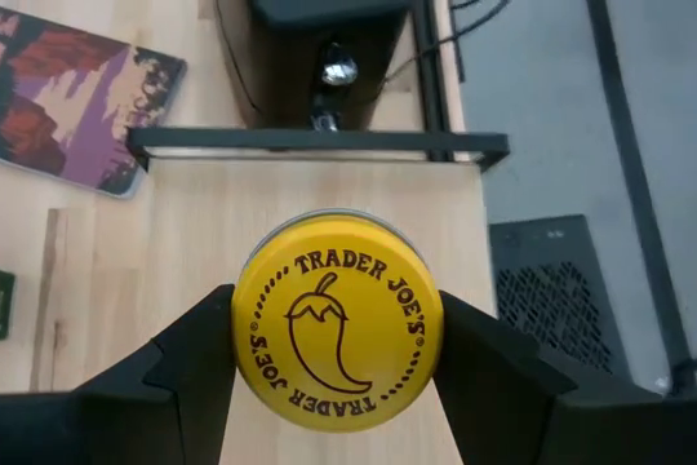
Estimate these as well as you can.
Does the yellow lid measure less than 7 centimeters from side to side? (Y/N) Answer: Y
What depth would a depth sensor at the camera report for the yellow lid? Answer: approx. 8.9 centimeters
